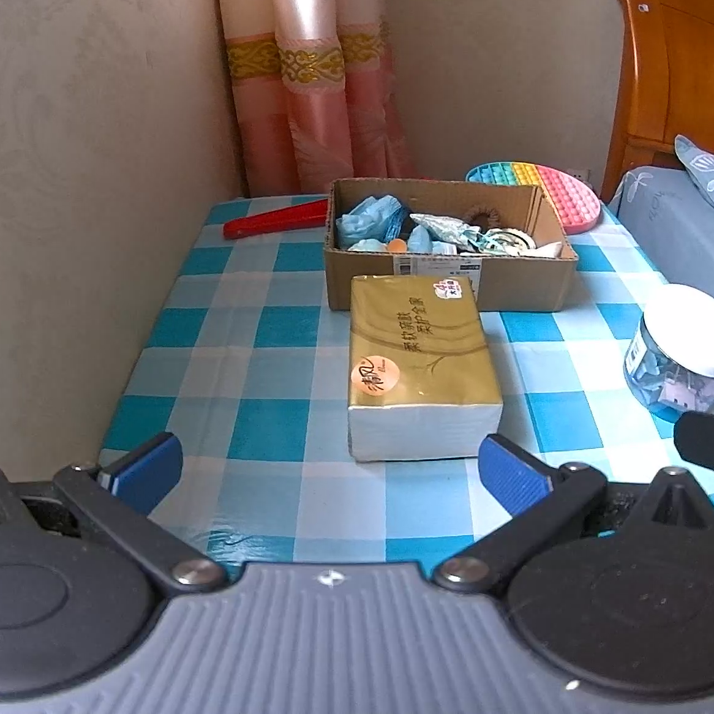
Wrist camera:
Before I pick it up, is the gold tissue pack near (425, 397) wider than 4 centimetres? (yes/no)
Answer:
yes
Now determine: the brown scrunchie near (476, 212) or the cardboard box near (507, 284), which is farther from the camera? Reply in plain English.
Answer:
Comparing the brown scrunchie near (476, 212) with the cardboard box near (507, 284), the object at greater depth is the brown scrunchie.
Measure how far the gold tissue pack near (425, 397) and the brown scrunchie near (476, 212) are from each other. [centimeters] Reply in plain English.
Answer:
Straight-line distance, the gold tissue pack near (425, 397) to the brown scrunchie near (476, 212): 28.3 centimetres.
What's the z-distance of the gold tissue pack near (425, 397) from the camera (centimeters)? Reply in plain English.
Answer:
The camera is separated from the gold tissue pack near (425, 397) by 26.5 centimetres.
